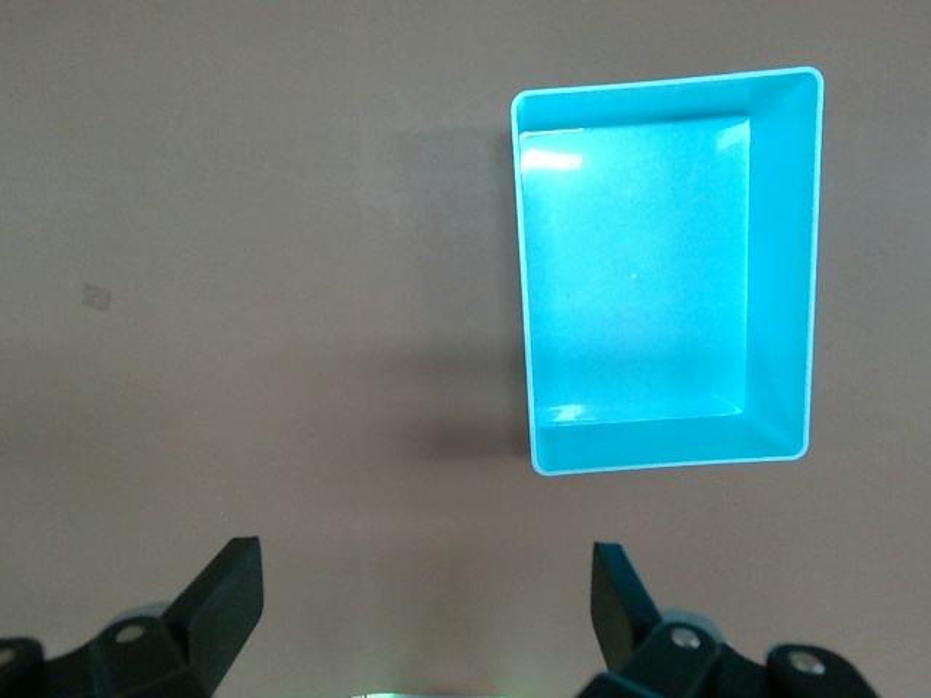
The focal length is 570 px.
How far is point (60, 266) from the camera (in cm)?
57.5
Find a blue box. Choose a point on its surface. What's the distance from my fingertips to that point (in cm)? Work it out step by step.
Where the fingertips would meet: at (432, 556), depth ~ 16.4 cm
Blue box: at (786, 262), depth ~ 49.2 cm
Forward = object depth - fingertip depth = 49.2 - 16.4 = 32.8 cm
Right of the fingertips ~ 29.0 cm
Down from the fingertips ~ -13.8 cm
Total distance = sqrt(forward**2 + right**2 + down**2) = sqrt(32.8**2 + 29.0**2 + (-13.8)**2) = 45.9 cm
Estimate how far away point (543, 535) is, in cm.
61.6
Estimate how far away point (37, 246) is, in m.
0.57
